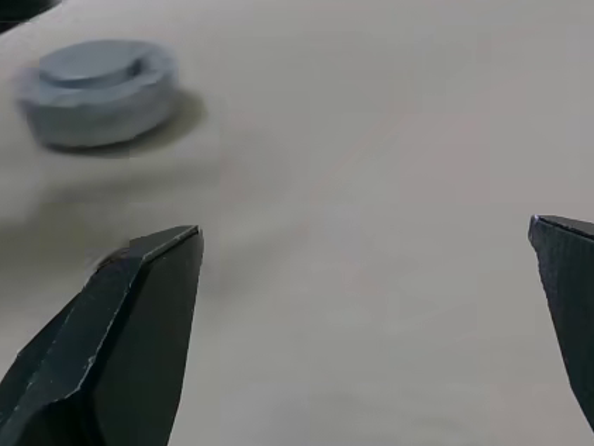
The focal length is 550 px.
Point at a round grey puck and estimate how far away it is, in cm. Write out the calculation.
Position in the image: (95, 93)
Endpoints: (18, 106), (178, 80)
Span in pixels = √((178 - 18)² + (106 - 80)²) = 162 px
True span ≈ 8.6 cm
Depth = focal length · true span / span in pixels = 550 · 8.6 / 162 = 29.2 cm
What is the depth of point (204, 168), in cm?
27.9
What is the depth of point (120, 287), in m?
0.071
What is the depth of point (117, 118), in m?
0.290
